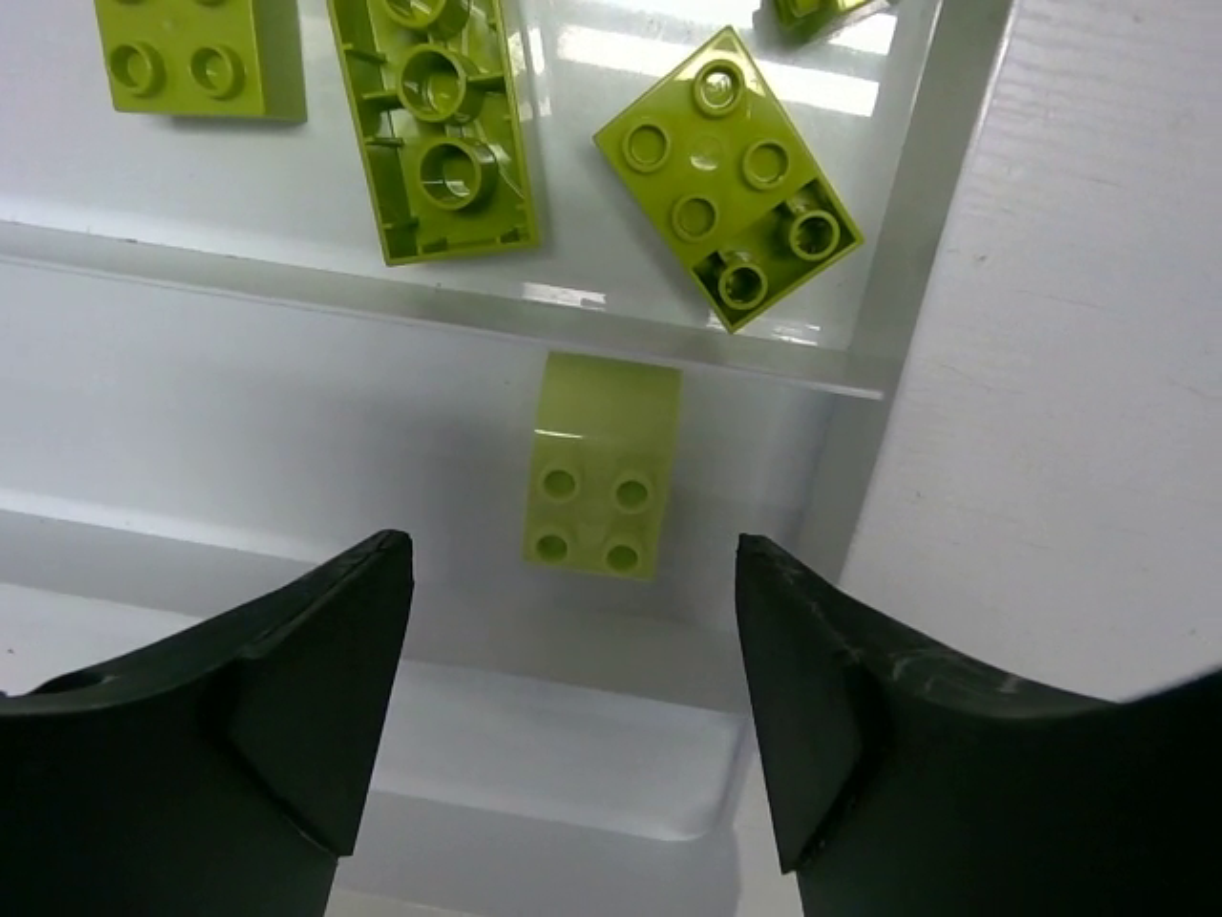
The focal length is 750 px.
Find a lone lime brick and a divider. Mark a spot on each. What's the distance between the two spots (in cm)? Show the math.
Lone lime brick: pixel (608, 469), depth ~ 16.8 cm
Divider: pixel (287, 276), depth ~ 17.2 cm
Difference across the image ~ 8.6 cm
Depth difference = 17.2 - 16.8 = 0.4 cm
Total distance = sqrt(difference across the image**2 + depth difference**2) = sqrt(8.6**2 + 0.4**2) = 8.6 cm
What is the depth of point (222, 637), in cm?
9.0
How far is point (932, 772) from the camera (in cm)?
6.1
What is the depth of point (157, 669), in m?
0.079
